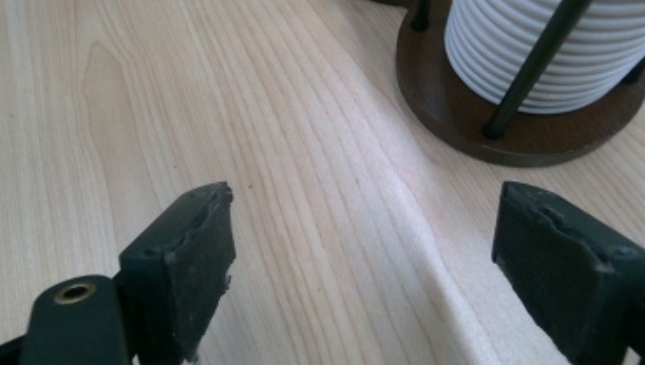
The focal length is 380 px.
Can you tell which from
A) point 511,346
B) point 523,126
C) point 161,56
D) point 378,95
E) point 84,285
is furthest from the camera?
point 161,56

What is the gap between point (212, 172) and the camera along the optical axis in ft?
0.569

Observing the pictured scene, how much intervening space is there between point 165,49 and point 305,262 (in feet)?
0.460

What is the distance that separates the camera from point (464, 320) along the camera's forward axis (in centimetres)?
13.8

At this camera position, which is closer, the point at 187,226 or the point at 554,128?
the point at 187,226

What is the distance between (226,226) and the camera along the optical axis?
93mm

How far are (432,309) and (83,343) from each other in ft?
0.383

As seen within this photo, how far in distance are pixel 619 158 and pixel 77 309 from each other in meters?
0.191

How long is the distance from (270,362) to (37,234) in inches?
4.71

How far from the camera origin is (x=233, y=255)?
3.91 inches

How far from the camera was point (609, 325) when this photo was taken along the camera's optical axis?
0.210 feet

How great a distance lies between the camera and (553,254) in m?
0.074

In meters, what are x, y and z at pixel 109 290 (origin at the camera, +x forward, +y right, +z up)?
(0.065, -0.036, -0.018)

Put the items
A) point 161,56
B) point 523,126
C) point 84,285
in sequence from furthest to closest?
point 161,56 → point 523,126 → point 84,285

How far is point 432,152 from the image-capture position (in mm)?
165

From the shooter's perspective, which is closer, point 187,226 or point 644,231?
point 187,226

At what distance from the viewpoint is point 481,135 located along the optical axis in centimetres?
15.4

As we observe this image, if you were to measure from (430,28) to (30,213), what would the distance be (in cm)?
20.3

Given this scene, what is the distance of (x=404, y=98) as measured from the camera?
0.178 metres

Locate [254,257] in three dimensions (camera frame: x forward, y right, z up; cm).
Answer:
(15.6, -2.8, -3.1)

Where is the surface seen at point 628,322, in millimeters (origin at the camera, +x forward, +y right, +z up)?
(63, 53, -24)

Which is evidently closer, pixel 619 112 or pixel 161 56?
pixel 619 112

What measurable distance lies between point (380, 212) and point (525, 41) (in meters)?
0.081
